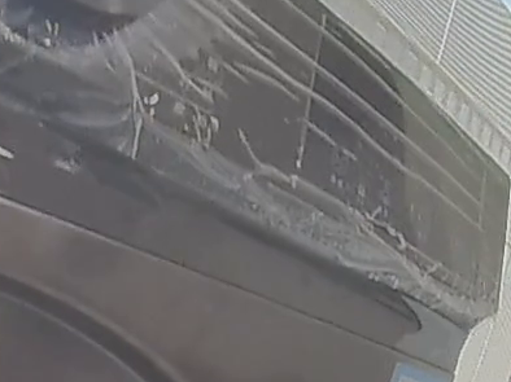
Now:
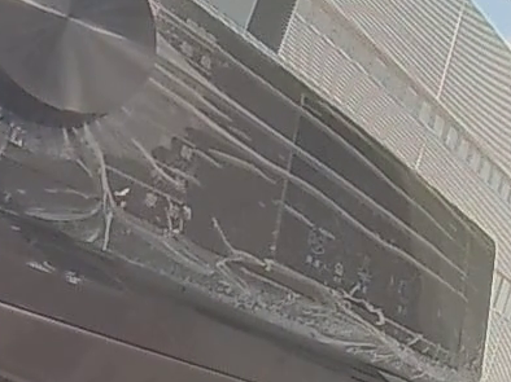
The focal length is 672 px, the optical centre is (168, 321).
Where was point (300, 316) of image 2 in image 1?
[323, 236]
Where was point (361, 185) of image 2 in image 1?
[381, 110]
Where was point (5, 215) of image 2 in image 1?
[36, 119]
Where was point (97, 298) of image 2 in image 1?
[126, 208]
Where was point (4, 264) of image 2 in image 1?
[34, 170]
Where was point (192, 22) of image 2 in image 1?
out of view
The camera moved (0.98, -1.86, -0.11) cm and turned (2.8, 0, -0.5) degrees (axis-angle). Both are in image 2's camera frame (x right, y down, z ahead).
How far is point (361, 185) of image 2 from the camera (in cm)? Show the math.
Match in image 1: (381, 110)
Lens distortion: too large to triangulate
Depth by eye ≈ 28.8 cm
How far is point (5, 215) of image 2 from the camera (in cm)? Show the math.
Match in image 1: (36, 119)
Lens distortion: too large to triangulate
Depth by eye ≈ 19.3 cm
